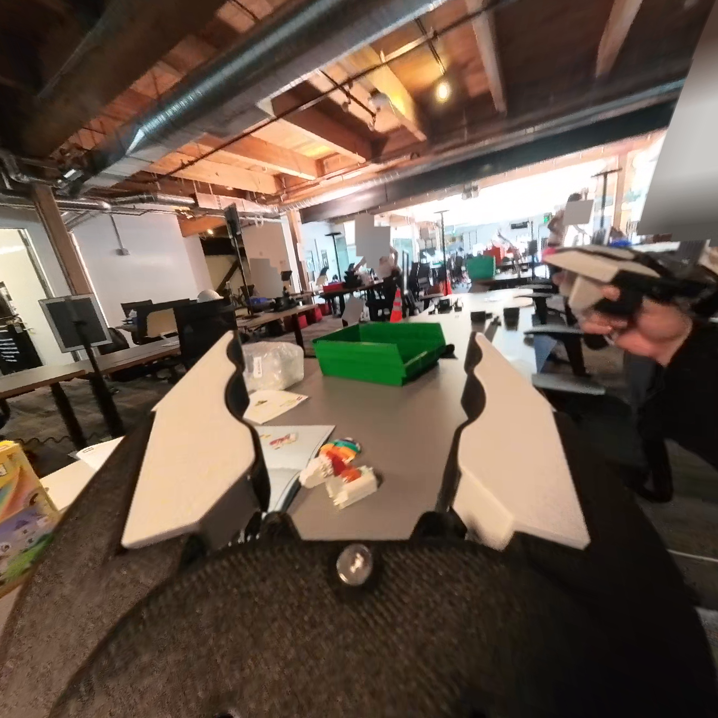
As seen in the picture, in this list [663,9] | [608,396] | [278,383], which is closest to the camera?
[278,383]

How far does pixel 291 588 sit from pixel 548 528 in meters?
0.049

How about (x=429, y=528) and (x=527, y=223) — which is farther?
(x=527, y=223)

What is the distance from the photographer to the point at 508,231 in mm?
4940

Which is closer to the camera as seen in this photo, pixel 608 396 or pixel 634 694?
pixel 634 694

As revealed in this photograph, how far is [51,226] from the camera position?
12.562 feet

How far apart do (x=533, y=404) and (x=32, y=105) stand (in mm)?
5183

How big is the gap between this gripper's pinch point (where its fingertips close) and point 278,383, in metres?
0.615

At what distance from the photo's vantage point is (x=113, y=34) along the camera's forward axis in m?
2.296

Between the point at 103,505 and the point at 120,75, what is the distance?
3.965 m

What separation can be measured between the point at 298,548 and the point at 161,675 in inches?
0.85

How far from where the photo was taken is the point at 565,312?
2037 millimetres

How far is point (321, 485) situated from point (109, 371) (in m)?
2.251

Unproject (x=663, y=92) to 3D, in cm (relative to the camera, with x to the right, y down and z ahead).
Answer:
(400.6, -350.0, 396.2)

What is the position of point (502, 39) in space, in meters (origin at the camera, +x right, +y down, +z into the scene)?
(1.725, -3.844, 3.624)

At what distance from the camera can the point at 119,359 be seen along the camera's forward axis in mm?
2217

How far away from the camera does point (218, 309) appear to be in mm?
2221

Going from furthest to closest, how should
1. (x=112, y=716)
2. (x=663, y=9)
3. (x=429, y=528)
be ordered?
(x=663, y=9)
(x=429, y=528)
(x=112, y=716)

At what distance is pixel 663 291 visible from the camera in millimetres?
288

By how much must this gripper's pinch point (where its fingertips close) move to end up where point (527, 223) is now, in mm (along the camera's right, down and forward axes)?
(2559, -2048, 4433)

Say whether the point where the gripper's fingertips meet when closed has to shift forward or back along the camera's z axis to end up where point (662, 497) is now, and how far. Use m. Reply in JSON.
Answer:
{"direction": "forward", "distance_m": 0.599}

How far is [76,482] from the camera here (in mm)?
496

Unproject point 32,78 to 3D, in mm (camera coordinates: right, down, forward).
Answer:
(-3094, -2658, 2853)

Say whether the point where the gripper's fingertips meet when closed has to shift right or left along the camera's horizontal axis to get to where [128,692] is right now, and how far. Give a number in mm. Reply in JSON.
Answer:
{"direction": "left", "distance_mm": 29}

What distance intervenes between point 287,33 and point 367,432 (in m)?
2.894

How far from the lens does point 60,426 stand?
2.946 meters

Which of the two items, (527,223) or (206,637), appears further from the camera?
(527,223)
